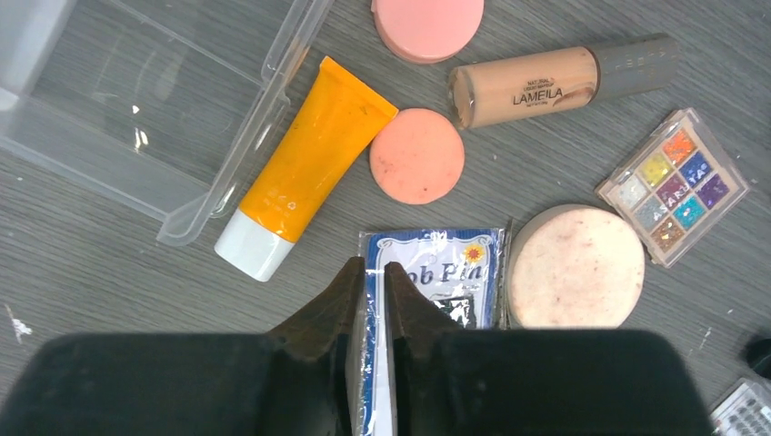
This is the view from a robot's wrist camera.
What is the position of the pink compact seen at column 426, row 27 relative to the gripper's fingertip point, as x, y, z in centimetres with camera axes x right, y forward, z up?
(2.6, 4.8, 11.6)
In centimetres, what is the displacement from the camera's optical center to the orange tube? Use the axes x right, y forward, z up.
(-1.9, 20.2, 5.6)
